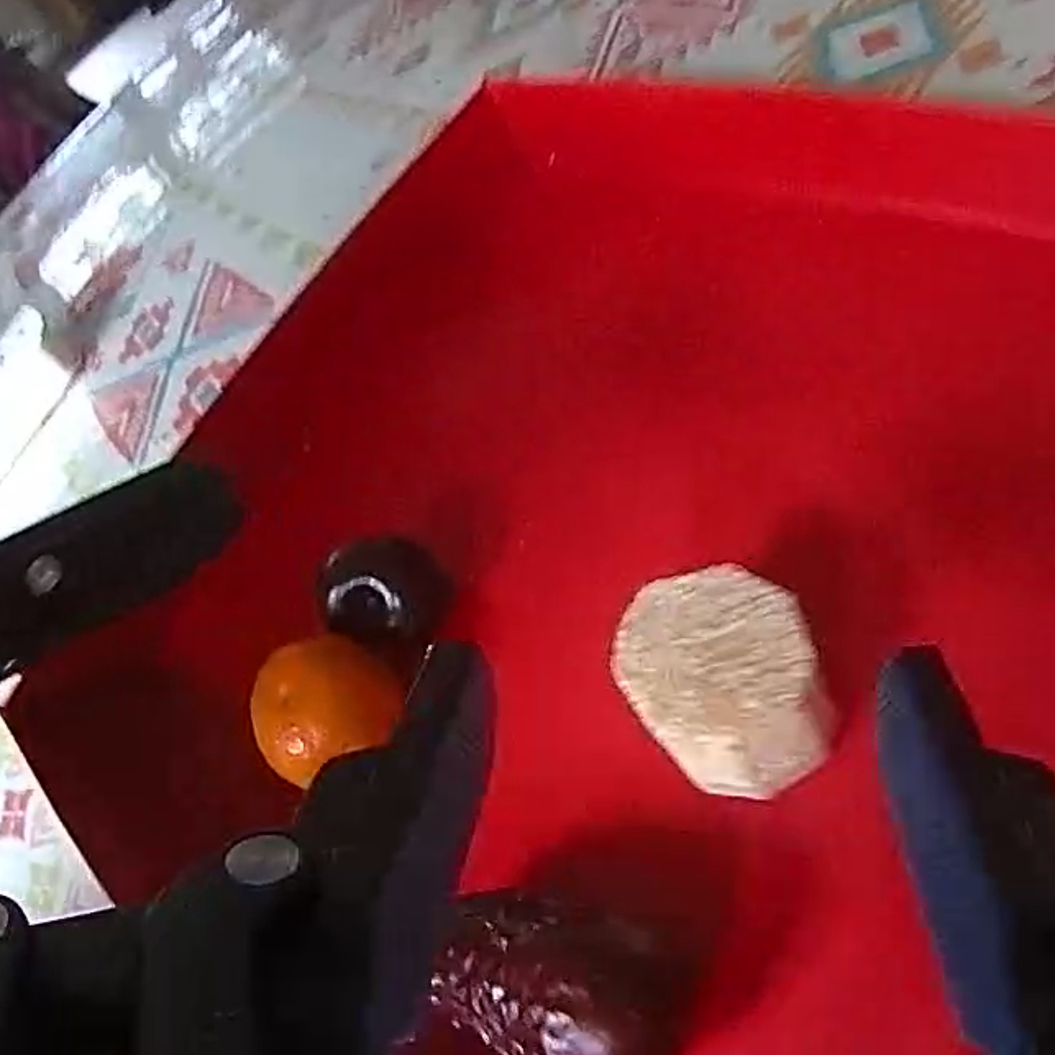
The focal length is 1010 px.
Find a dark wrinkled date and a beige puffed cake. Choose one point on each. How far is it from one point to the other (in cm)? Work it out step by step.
Dark wrinkled date: at (547, 983), depth ≈ 13.1 cm
Beige puffed cake: at (724, 698), depth ≈ 15.5 cm
Difference across the image ≈ 4.8 cm
Depth difference = 15.5 − 13.1 = 2.4 cm
Straight-line distance = √(difference across the image² + depth difference²) = √(4.8² + 2.4²) = 5.4 cm
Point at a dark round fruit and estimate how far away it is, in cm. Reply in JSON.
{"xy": [376, 581], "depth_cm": 20.3}
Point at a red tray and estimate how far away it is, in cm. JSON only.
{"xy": [1019, 294], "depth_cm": 20.8}
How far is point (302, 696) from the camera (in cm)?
18.3
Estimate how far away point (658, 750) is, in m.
0.178
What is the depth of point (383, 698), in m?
0.191
